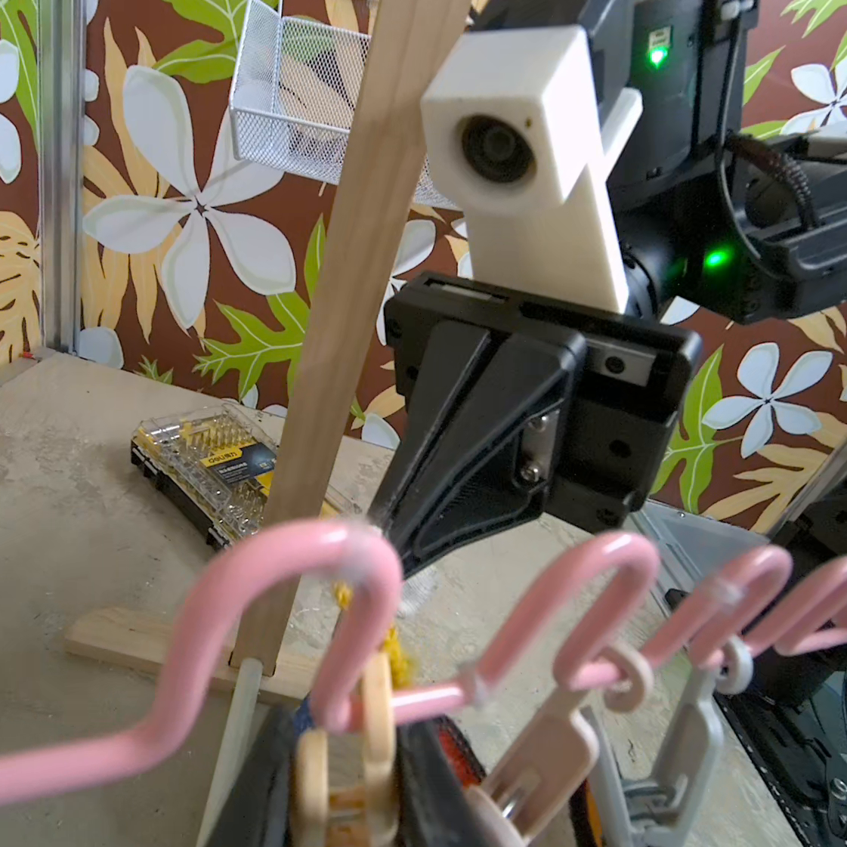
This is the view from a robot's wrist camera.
The beige clip near (351, 839) lies roughly 2.1cm from the fingertips.
